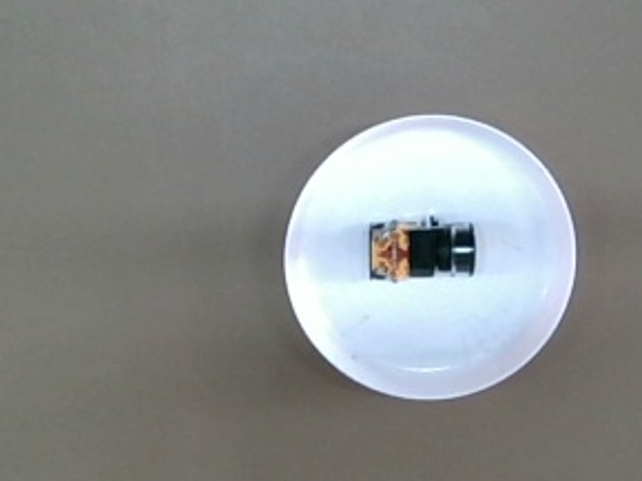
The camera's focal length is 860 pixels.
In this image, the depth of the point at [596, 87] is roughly 54.2 cm.
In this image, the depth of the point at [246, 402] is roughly 58.6 cm.
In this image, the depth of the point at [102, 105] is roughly 55.4 cm.
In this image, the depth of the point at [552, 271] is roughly 55.5 cm.
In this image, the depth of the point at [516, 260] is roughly 55.9 cm.
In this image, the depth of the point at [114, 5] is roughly 54.3 cm.
